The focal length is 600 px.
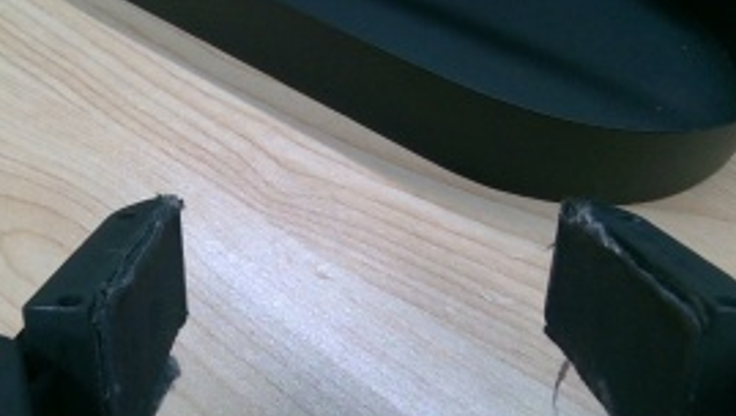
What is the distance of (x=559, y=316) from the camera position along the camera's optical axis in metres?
0.099

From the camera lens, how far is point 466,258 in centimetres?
15.7

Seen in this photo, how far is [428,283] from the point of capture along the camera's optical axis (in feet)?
0.494

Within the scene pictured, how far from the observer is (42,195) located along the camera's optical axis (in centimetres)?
15.0

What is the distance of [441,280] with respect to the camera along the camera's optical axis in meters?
0.152

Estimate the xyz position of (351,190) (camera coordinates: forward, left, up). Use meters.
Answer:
(0.167, 0.005, 0.005)

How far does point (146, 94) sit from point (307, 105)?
50 mm

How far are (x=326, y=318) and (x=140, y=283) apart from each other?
0.068 meters

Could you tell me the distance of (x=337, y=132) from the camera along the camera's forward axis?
0.592 ft

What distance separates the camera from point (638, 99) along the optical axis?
20.8 cm

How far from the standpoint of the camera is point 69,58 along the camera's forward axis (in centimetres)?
18.5

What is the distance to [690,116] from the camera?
0.206 metres

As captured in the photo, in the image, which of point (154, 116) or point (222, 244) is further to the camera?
point (154, 116)

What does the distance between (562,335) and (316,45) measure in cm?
11.1

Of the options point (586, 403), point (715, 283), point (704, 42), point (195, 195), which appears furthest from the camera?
point (704, 42)

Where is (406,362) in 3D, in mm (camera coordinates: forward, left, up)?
(136, -8, -35)

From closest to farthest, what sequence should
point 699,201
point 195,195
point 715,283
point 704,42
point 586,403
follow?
point 715,283
point 586,403
point 195,195
point 699,201
point 704,42

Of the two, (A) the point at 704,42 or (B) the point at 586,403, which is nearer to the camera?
(B) the point at 586,403

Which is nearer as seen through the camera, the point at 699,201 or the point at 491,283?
the point at 491,283

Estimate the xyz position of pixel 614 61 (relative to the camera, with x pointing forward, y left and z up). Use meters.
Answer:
(0.221, -0.087, 0.052)

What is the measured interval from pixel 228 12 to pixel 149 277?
0.127 m

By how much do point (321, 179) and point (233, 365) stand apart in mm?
60
